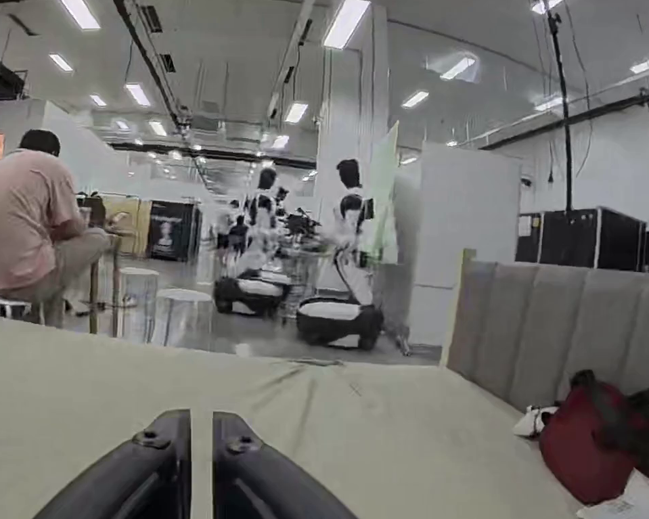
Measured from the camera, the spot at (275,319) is 3.76 m away.
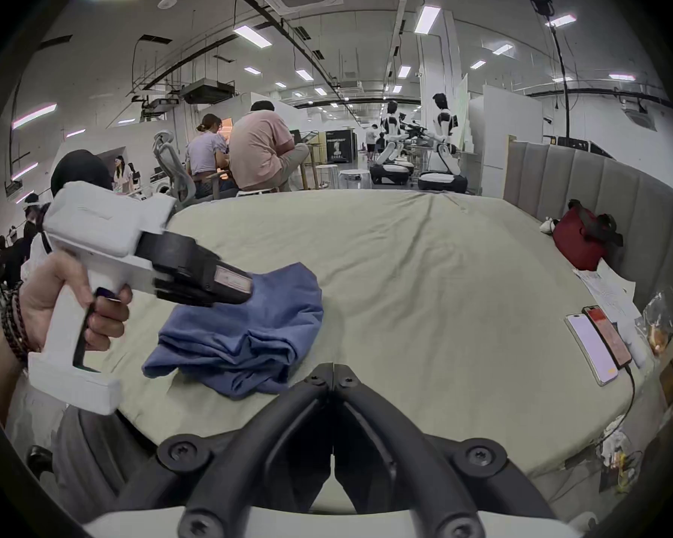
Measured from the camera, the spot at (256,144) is 1.26 m away.
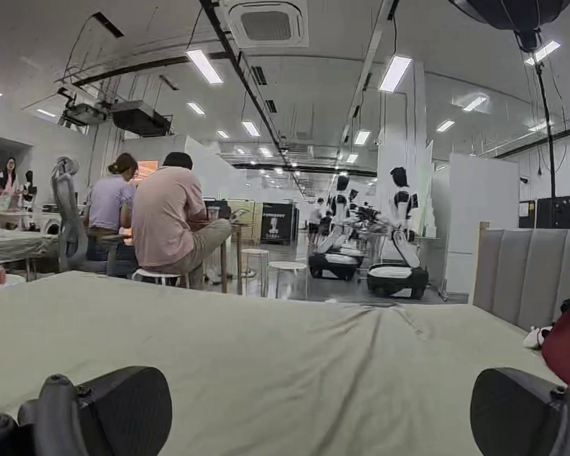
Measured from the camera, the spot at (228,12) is 2.48 m away.
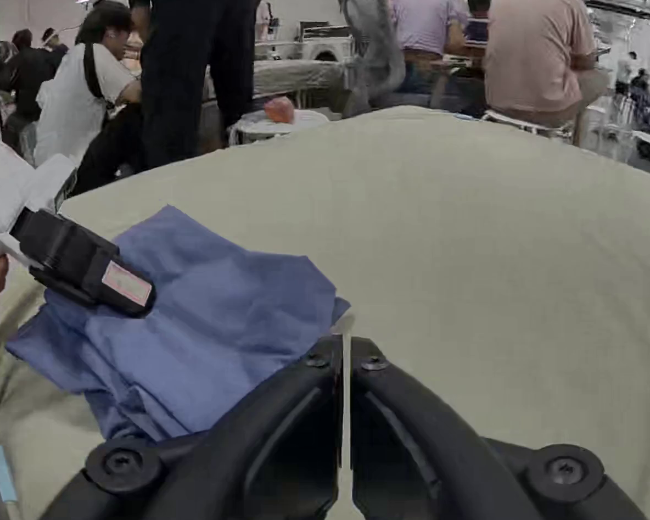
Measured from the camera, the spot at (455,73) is 1.16 m away.
